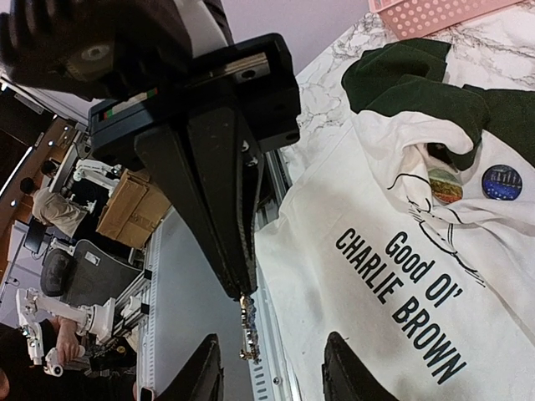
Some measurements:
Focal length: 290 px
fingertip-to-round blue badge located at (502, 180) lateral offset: right by 0.23 metres
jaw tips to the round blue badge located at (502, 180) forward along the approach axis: 0.14 metres
